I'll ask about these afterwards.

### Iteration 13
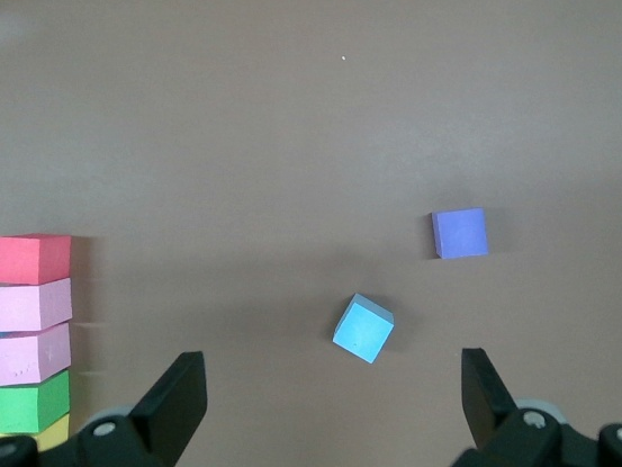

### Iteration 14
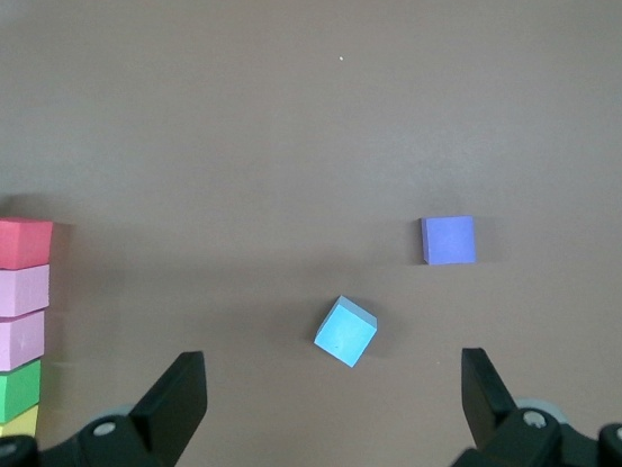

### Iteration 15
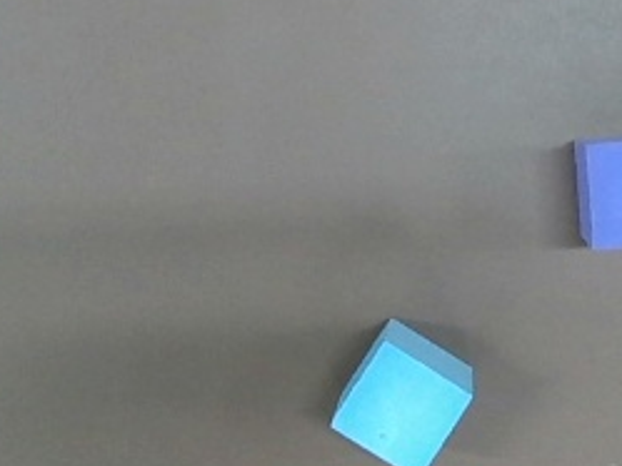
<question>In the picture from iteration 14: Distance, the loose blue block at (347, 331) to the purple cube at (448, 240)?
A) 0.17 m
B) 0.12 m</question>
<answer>A)</answer>
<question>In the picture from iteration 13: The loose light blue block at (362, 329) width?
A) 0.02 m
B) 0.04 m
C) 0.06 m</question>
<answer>C)</answer>
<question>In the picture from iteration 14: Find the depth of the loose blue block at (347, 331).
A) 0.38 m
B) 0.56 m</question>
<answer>B)</answer>
